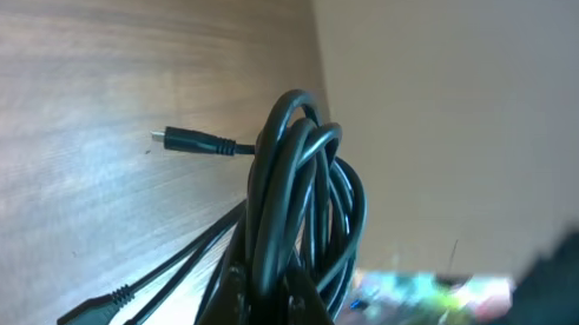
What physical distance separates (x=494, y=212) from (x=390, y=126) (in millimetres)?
262

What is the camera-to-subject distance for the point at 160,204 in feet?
1.368

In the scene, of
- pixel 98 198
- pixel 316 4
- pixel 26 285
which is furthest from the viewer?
pixel 316 4

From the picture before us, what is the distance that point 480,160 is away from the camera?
0.764 m

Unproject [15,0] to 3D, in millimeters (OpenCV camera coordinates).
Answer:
(-219, -130, 287)

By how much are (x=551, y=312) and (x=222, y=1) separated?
519 millimetres

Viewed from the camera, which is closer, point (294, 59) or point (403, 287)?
point (294, 59)

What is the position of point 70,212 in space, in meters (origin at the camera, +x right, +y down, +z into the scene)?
(-0.191, 0.044, 0.322)

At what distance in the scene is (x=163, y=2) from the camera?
43.0 centimetres

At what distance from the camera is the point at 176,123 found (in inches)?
17.40

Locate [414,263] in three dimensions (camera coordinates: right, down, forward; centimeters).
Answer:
(27.6, 22.4, 87.2)

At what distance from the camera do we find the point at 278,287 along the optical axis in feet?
0.289

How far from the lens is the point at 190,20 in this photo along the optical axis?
471 millimetres

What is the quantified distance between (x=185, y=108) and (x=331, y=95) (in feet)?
1.537

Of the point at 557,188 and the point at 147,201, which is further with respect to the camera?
the point at 557,188

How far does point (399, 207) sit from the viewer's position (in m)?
0.858

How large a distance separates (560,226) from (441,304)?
189.5 cm

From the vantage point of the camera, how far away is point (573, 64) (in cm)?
66.9

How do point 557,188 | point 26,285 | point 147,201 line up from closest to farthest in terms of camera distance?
point 26,285
point 147,201
point 557,188

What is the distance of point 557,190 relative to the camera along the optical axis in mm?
723

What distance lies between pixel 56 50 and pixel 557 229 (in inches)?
33.30

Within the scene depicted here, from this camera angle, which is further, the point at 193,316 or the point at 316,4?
the point at 316,4

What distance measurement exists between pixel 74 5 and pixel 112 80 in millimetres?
74
